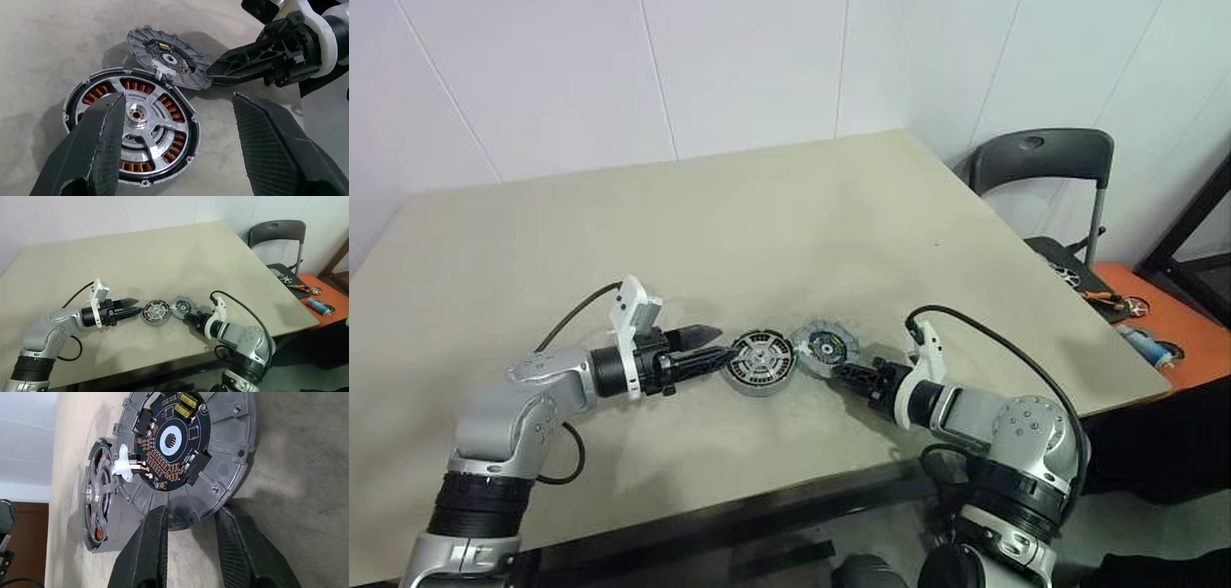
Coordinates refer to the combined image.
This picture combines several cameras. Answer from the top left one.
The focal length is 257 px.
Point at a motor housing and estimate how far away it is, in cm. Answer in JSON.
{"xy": [131, 132], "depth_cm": 14.5}
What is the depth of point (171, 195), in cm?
13.8
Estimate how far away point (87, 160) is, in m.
0.063
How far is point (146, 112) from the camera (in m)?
0.159
